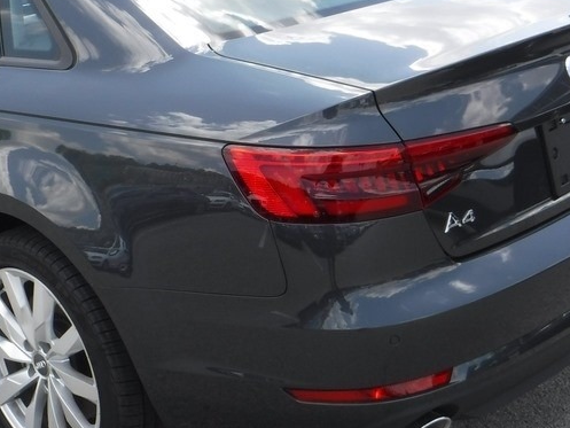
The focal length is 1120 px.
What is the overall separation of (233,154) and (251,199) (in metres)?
0.11

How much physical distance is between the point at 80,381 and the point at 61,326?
0.16 meters

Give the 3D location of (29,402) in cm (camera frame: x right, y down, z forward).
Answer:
(-74, 54, 319)

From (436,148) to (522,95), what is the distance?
0.32m

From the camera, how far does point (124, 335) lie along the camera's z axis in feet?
8.97

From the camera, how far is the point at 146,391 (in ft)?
9.16

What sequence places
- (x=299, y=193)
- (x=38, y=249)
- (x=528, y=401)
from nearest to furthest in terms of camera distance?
(x=299, y=193)
(x=38, y=249)
(x=528, y=401)

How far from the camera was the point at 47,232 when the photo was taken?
2.82 m

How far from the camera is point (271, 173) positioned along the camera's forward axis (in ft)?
7.96

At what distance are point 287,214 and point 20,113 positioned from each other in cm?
92

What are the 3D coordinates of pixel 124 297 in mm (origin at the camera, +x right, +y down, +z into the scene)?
(-389, 203, 2693)

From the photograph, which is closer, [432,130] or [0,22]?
[432,130]

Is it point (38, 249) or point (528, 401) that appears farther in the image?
point (528, 401)

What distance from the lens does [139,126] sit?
2.66m

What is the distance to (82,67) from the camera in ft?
9.39

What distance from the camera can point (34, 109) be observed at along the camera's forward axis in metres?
2.90

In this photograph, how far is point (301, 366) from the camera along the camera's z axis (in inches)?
98.3

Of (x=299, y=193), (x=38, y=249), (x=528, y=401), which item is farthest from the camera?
(x=528, y=401)

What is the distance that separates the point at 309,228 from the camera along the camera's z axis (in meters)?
2.41

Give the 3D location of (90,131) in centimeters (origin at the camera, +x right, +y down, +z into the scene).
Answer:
(-48, -21, 275)

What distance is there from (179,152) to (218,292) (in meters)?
0.33

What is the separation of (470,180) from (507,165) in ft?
0.42
